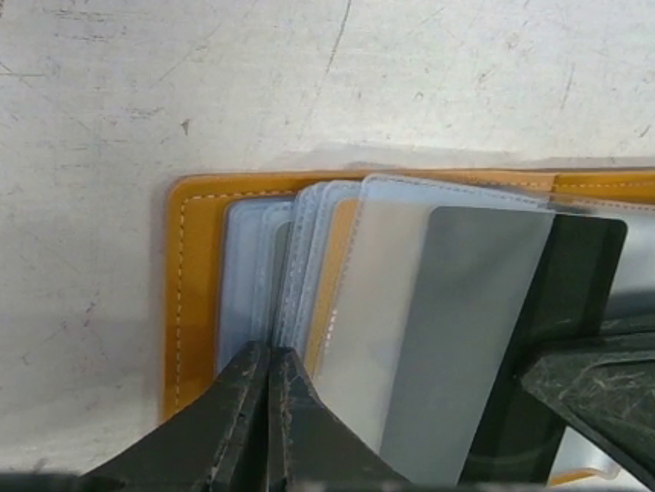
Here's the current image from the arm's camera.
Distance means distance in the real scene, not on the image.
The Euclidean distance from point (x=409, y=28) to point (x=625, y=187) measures 8.9 centimeters.
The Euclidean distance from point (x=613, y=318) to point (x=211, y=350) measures 11.9 centimeters.
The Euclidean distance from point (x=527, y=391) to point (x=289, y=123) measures 9.9 centimeters.
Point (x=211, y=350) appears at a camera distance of 15.1 centimeters.
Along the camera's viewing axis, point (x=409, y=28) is 14.5 centimeters out.
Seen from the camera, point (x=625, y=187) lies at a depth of 19.5 centimeters.
